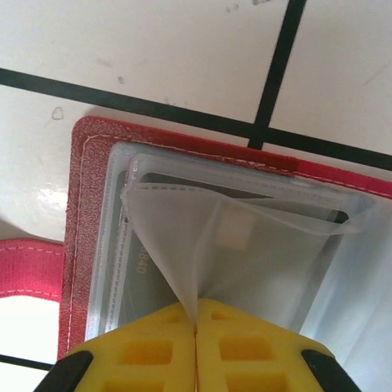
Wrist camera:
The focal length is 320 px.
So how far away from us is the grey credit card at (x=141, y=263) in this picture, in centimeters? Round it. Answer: 9 centimeters
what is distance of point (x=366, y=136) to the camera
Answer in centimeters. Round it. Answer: 8 centimeters
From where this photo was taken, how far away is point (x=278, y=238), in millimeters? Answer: 87 millimeters
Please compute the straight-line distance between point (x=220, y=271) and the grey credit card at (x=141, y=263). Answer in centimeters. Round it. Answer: 2 centimeters
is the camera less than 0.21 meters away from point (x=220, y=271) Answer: Yes
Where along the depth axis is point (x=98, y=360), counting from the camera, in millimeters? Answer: 60 millimeters
